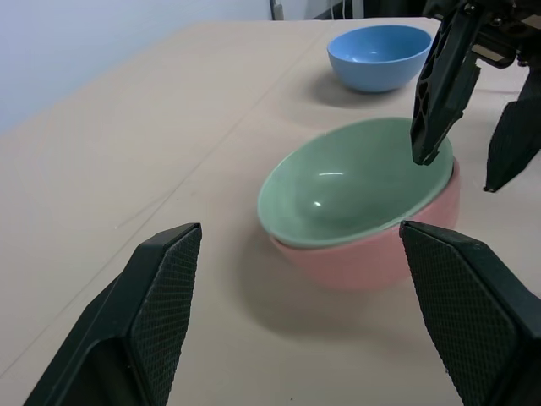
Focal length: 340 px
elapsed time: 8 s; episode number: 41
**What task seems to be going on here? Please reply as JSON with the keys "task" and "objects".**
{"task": "stacking or nesting bowls", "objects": ["green bowl", "pink bowl", "blue bowl"]}

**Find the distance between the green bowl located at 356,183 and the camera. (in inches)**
~10.7 in

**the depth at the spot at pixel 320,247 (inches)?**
~7.4 in

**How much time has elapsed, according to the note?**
The elapsed time is 8 seconds.

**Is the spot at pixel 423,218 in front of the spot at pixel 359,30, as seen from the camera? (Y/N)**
Y

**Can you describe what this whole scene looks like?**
Three colored bowls sit on a pale tabletop: a green one resting tilted inside a pink one, and a blue one farther back. Dark gripper fingers reach in from the bottom corners, and another black mechanical gripper comes in from the upper right.

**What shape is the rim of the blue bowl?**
The rim of the blue bowl is round.

